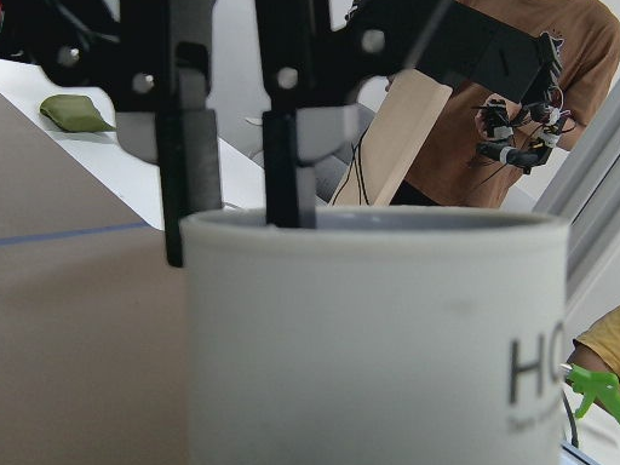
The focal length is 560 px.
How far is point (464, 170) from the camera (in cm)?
152.8
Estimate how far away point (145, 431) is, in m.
0.411
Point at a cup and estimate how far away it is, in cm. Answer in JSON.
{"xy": [378, 348], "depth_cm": 11.2}
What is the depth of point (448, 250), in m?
0.115
